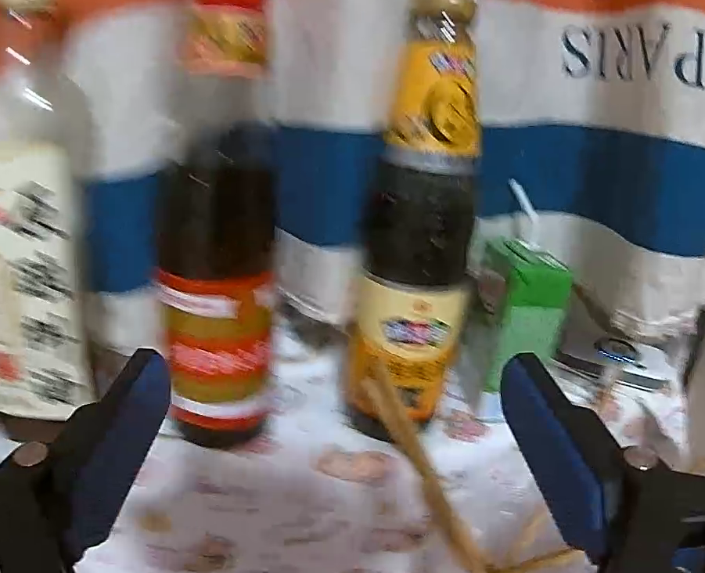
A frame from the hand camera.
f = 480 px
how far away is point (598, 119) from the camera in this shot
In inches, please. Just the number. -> 11.0
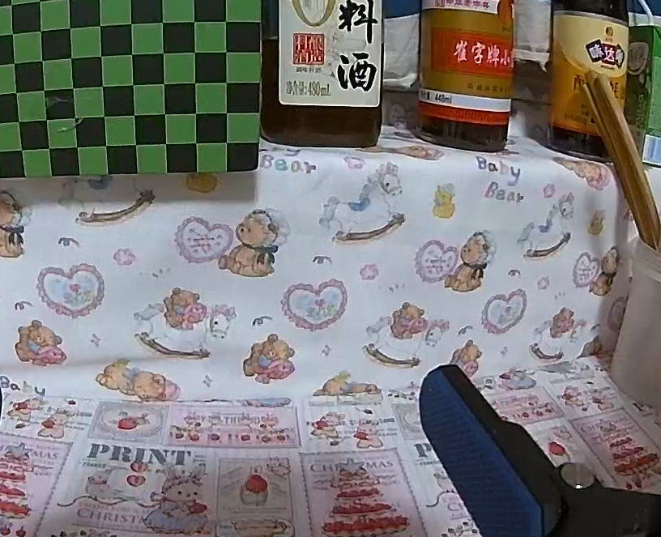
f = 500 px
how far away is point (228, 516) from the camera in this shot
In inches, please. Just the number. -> 8.2
